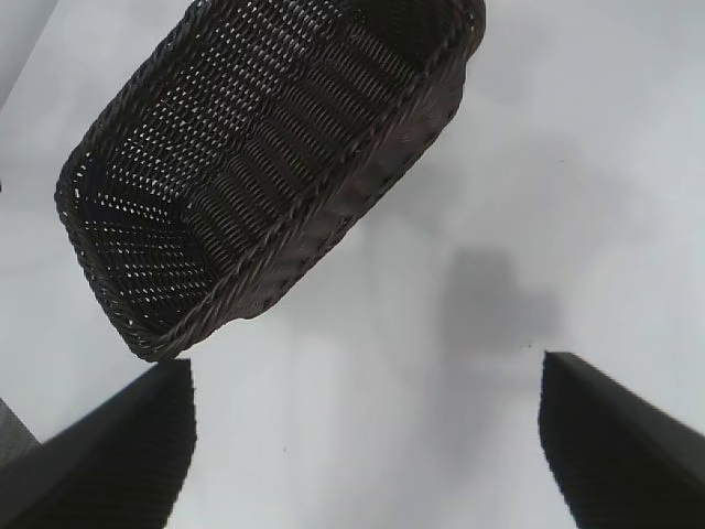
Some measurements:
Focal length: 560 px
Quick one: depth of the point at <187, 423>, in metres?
0.117 m.
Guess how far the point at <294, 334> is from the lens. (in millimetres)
387 mm.
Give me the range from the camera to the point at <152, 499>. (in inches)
4.0 in.
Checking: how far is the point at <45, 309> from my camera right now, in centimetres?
53.1 cm.
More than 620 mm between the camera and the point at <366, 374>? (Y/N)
N.
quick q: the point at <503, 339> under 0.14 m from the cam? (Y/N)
N.
